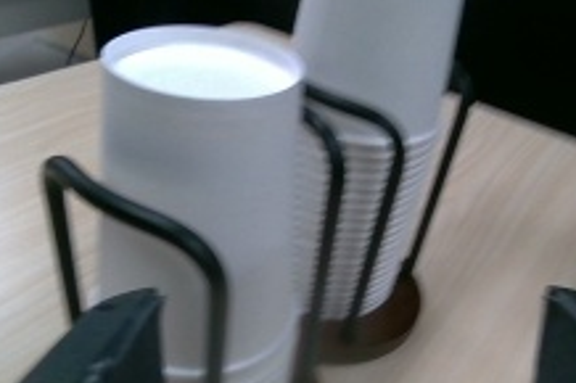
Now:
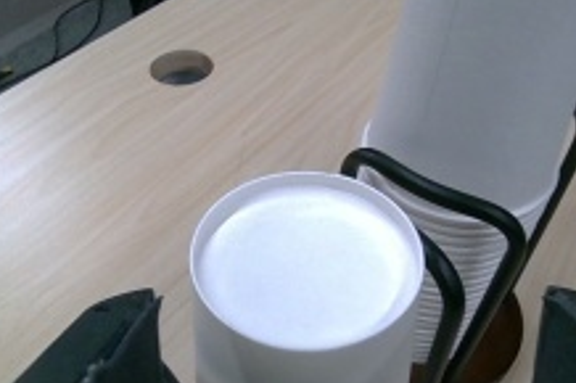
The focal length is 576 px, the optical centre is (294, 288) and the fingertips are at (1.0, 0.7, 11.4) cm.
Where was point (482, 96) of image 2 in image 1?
[372, 14]
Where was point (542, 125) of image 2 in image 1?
[422, 54]
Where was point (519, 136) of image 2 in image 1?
[403, 56]
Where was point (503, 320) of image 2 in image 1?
[404, 294]
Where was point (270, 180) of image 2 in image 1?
[181, 34]
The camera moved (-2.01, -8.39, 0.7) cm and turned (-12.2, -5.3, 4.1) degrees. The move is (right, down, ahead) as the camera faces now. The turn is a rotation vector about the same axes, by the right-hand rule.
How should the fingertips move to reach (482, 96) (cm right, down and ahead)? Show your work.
Match in image 1: (372, 14)
Lens distortion: small
Corrected for the turn = (372, 14) rotated by (12.2, 5.3, -4.1) degrees = (415, -171)
Shift in y = -171 − 96 = -267 px
Pixels from centre = -171 − 288 = -459 px
Depth = (focal length × move down − pixels from centre × move ahead) / shift = (576 × (-8.39) − (-459) × 0.7) / (-267) = (-4832.64 − (-321.3)) / (-267) = -4511.34 / (-267) = 16.9 cm
Right of the camera = (x − centre x) × depth / focal length = (482 − 294) × 16.9 / 576 = 5.5 cm
Down from the camera = (y − centre y) × depth / focal length = (96 − 288) × 16.9 / 576 = -5.6 cm
Offset = (right, down, depth) − fingertips = (5.5, -5.6, 16.9) − (1.0, 0.7, 11.4) = (4.5, -6.3, 5.5) cm
Between the fingers? no
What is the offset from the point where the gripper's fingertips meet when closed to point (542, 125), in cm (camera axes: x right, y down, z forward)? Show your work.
Match in image 1: (422, 54)
Lens distortion: small
Corrected for the turn = (422, 54) rotated by (12.2, 5.3, -4.1) degrees = (475, -126)
Shift in y = -126 − 125 = -251 px
Pixels from centre = -126 − 288 = -414 px
Depth = (focal length × move down − pixels from centre × move ahead) / shift = (576 × (-8.39) − (-414) × 0.7) / (-251) = (-4832.64 − (-289.8)) / (-251) = -4542.84 / (-251) = 18.1 cm
Right of the camera = (x − centre x) × depth / focal length = (542 − 294) × 18.1 / 576 = 7.8 cm
Down from the camera = (y − centre y) × depth / focal length = (125 − 288) × 18.1 / 576 = -5.1 cm
Offset = (right, down, depth) − fingertips = (7.8, -5.1, 18.1) − (1.0, 0.7, 11.4) = (6.8, -5.8, 6.7) cm
Between the fingers? no
